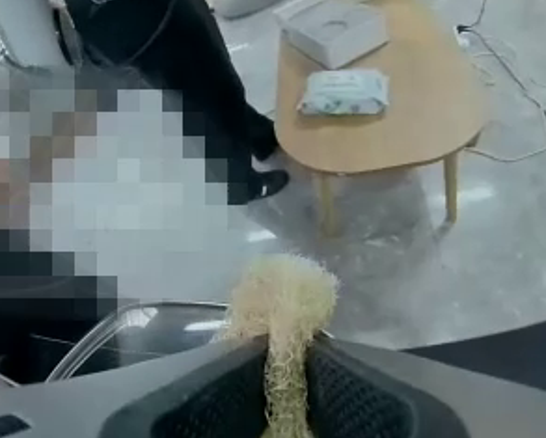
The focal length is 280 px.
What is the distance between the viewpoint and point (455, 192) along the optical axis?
0.69 meters

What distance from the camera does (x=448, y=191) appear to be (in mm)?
688

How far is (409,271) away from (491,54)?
1214 mm

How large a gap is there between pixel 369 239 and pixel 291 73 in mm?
577

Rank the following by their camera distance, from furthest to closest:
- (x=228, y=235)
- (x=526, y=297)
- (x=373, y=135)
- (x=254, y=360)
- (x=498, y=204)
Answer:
(x=228, y=235) > (x=498, y=204) > (x=526, y=297) > (x=373, y=135) > (x=254, y=360)

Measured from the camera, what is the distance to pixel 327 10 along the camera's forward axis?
2.289 ft

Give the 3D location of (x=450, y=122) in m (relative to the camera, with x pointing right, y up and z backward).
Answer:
(0.355, 0.193, -0.484)

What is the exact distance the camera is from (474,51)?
3.583 ft

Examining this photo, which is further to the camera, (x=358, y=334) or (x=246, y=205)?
(x=246, y=205)

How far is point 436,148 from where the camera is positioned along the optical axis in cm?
47.1

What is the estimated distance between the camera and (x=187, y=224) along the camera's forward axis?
48.49 inches

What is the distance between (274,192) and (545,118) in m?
1.18

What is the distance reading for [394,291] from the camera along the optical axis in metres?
0.80

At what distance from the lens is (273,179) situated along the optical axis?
112.5 cm

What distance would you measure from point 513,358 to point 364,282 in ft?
2.60

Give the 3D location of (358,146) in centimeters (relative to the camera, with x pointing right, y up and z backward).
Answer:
(17.2, 14.6, -53.6)

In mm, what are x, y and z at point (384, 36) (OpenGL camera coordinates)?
(301, 500, -646)

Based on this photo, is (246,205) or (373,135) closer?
(373,135)

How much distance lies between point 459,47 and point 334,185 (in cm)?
61.6

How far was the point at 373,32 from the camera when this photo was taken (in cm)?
63.0

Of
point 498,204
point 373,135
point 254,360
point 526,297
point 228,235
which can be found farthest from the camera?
point 228,235

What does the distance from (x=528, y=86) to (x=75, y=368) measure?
1624mm

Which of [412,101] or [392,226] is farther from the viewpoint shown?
[392,226]
